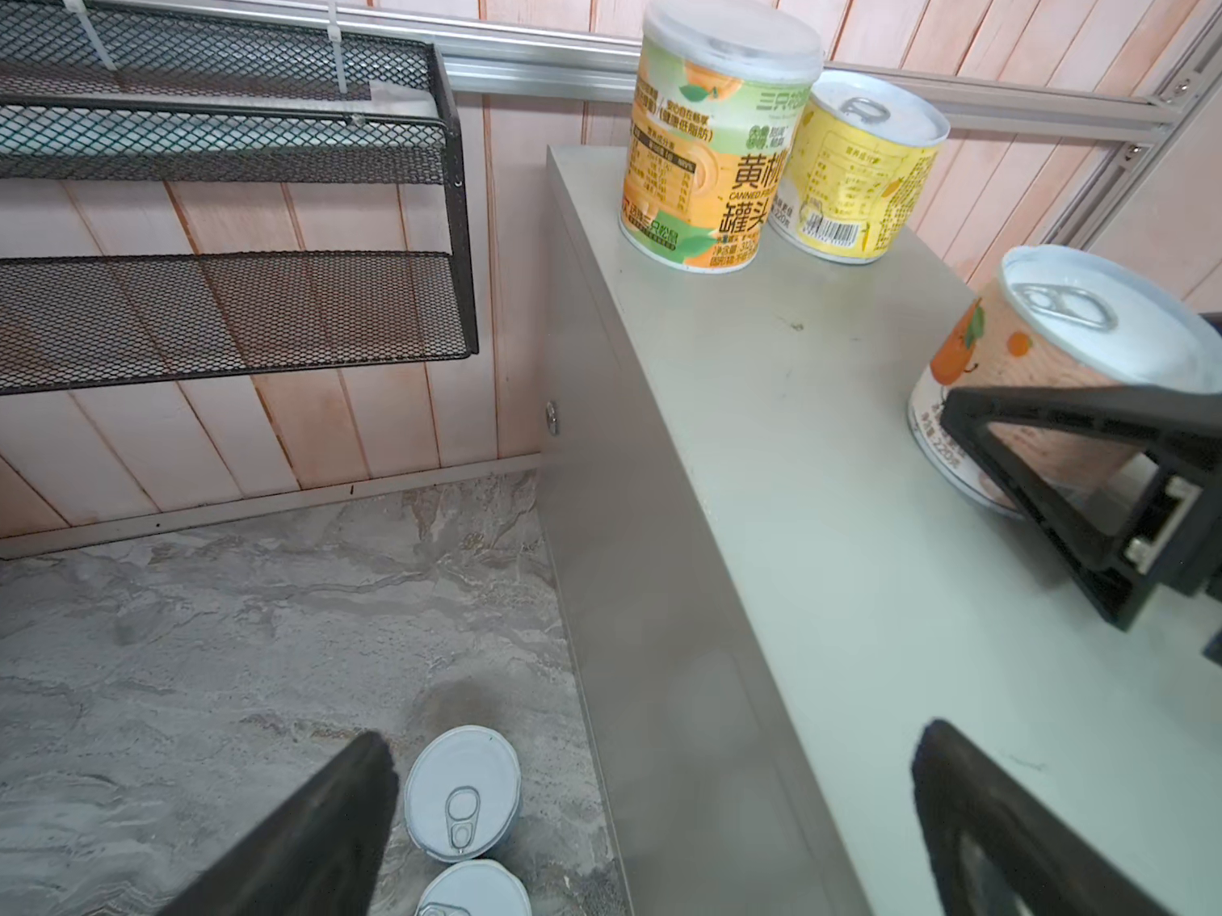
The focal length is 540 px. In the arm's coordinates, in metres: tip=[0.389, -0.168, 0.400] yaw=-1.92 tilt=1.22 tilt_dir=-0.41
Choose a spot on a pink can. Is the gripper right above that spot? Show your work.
Pink can: pixel (984, 357)
Spot straight below the gripper: (621, 814)
Offset right in the image: about 0.117 m
Offset up in the image: about 0.120 m
Image right, in the arm's axes = (cos(yaw), sin(yaw)) = (cos(-1.92), sin(-1.92)) = (-0.342, -0.940)
Image up, in the arm's axes = (-sin(yaw), cos(yaw)) = (0.940, -0.342)
Move = offset right * image right + offset up * image up = 0.117 * (-0.342, -0.940) + 0.120 * (0.940, -0.342) = (0.073, -0.151) m
New position = tip + move = (0.389, -0.168) + (0.073, -0.151) = (0.462, -0.319) m
Length of the move = sqrt(0.073^2 + (-0.151)^2) = 0.168 m
Lined up (within 0.02 m)? 0.168 >= 0.02, so no
